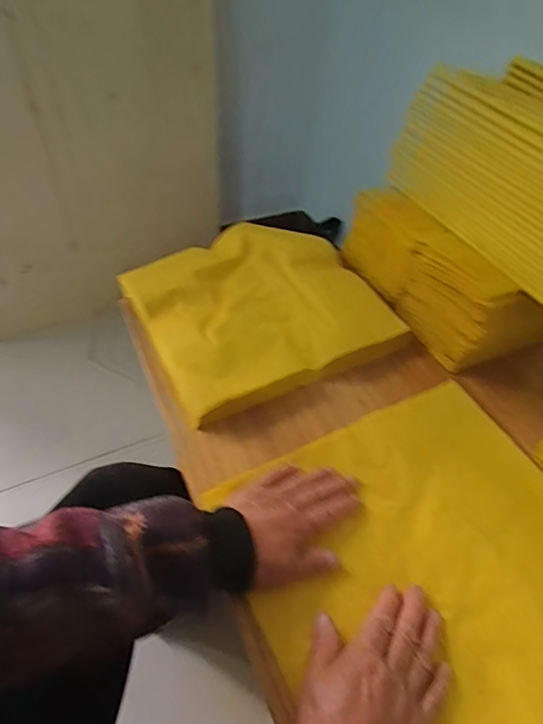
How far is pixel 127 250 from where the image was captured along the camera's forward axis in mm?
1128

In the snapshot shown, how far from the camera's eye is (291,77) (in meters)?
1.15

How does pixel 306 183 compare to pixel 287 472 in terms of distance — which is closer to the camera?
pixel 287 472

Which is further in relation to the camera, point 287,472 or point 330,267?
point 330,267

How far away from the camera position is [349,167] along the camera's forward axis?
1414mm

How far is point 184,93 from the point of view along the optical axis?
96.8cm

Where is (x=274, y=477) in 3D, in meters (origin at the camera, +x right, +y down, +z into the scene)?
(0.002, 0.113, 0.459)

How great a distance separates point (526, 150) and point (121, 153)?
721 millimetres

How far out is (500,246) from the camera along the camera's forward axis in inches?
20.06

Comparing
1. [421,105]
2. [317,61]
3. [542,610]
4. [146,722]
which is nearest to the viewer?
[542,610]

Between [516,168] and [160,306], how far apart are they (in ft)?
1.40

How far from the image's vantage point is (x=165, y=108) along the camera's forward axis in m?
0.90

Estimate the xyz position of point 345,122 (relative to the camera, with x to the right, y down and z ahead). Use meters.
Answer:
(0.208, -0.670, 1.313)

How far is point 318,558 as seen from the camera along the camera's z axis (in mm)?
407

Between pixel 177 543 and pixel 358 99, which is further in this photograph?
pixel 358 99

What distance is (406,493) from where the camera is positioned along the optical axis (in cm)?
46.6

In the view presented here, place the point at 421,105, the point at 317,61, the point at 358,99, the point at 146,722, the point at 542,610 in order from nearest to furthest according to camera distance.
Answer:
1. the point at 542,610
2. the point at 421,105
3. the point at 146,722
4. the point at 317,61
5. the point at 358,99

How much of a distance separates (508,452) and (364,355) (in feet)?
0.62

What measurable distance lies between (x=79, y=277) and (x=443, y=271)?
86.2cm

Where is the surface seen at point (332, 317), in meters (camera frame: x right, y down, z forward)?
(0.076, -0.056, 0.589)

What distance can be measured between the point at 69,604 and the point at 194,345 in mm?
295

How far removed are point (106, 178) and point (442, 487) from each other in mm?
842

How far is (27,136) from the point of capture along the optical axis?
79.6cm
